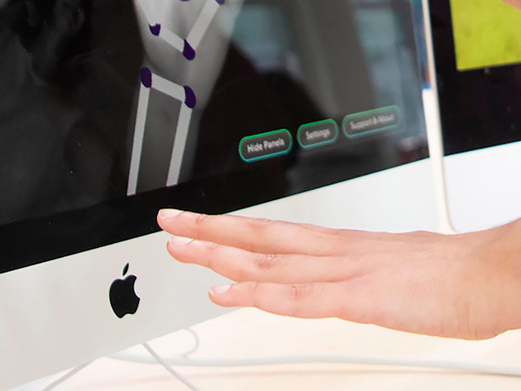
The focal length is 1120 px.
<question>At what distance from the camera does the apple logo appear? Roughly is fine.</question>
<answer>About 30 inches.</answer>
